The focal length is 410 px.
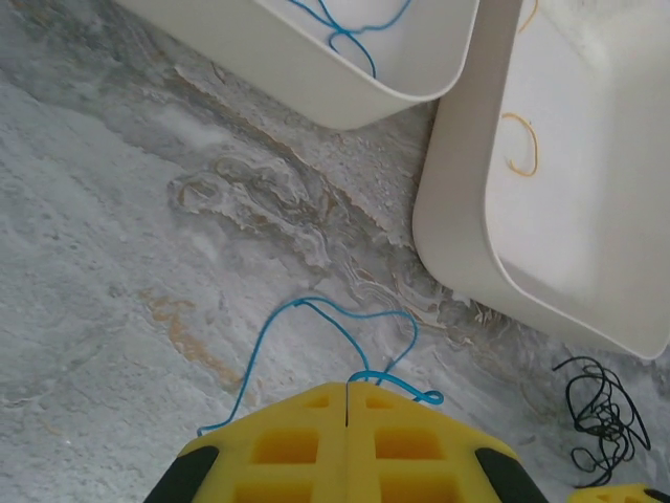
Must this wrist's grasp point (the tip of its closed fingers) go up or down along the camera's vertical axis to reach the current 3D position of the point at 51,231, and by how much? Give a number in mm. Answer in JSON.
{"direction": "up", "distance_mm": 45}

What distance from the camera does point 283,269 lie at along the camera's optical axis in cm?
24.5

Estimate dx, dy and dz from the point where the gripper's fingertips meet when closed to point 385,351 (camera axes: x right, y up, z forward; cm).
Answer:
(3.0, -3.3, 18.7)

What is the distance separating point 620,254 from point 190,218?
0.397 m

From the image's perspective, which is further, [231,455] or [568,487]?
[568,487]

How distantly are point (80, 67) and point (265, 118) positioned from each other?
0.096m

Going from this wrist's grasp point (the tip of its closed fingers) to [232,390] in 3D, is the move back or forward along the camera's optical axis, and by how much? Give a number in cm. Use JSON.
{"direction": "forward", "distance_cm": 13.0}

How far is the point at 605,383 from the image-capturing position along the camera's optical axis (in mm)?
428

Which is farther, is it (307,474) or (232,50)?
(232,50)

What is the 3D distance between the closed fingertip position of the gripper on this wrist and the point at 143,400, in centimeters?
14.9

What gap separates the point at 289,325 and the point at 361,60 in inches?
7.32

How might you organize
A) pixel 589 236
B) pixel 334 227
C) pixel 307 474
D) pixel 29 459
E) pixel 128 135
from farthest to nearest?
pixel 589 236 > pixel 334 227 > pixel 128 135 > pixel 29 459 > pixel 307 474

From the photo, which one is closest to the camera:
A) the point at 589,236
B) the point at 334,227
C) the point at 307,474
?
the point at 307,474

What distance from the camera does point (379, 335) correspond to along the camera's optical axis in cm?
27.8

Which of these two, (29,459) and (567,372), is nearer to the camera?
(29,459)

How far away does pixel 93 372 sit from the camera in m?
0.190

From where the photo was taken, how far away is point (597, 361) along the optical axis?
1.386ft

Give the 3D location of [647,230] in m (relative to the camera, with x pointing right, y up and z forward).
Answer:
(0.291, 0.021, 0.385)

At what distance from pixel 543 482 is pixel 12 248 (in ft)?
1.390

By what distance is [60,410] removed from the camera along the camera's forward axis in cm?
18.2

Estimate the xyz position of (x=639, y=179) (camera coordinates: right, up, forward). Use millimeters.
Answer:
(301, 73, 408)

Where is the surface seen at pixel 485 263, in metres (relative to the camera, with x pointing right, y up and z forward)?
(0.084, -0.007, 0.239)

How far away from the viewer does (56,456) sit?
0.179 meters

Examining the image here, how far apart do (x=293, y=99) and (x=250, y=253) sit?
0.091 meters

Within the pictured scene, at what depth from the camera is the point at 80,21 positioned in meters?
0.199

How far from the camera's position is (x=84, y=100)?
19.7 centimetres

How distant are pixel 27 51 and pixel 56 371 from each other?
0.146 metres
